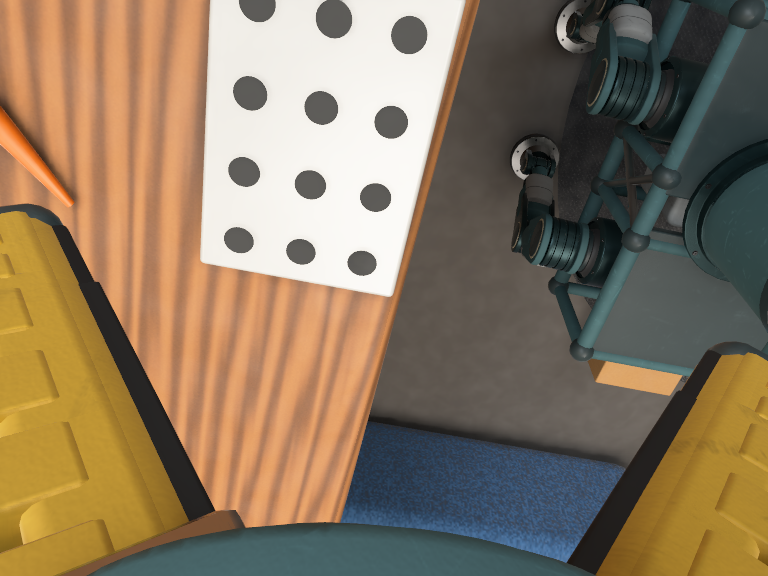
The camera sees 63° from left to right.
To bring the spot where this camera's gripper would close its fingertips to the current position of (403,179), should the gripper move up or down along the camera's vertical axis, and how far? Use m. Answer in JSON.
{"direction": "up", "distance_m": 0.085}

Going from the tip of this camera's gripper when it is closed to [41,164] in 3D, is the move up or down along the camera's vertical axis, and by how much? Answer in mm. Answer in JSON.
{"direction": "up", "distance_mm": 96}

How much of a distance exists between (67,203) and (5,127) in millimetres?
62

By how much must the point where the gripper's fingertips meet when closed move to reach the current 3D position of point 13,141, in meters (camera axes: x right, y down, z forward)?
(-0.249, -0.108, 0.300)

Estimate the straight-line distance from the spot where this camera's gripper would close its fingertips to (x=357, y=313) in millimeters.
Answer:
387

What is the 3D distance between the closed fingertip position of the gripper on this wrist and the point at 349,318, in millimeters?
391

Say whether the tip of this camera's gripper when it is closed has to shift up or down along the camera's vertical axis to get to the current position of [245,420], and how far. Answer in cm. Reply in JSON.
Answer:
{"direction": "down", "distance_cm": 11.2}

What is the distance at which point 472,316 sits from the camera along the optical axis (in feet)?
4.864

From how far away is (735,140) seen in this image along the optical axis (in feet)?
2.368

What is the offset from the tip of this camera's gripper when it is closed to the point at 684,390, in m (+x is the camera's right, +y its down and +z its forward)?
(0.048, 0.006, -0.017)

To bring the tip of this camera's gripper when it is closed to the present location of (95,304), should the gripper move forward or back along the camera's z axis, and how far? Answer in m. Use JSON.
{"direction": "back", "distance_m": 0.030}

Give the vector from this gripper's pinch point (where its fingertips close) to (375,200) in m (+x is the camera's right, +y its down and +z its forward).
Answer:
(-0.006, -0.072, 0.319)

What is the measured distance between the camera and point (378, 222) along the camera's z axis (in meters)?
0.447

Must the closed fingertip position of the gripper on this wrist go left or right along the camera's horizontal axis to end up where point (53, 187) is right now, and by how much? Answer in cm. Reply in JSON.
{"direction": "left", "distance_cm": 23.4}

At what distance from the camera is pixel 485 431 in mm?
1690

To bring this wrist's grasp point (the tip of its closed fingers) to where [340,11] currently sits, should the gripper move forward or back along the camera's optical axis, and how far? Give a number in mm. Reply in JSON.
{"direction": "forward", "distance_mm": 252}

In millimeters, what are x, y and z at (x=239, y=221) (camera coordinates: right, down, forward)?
(-104, -48, 451)

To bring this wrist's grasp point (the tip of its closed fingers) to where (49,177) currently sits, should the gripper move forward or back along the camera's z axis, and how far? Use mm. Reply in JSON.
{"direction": "forward", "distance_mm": 319}
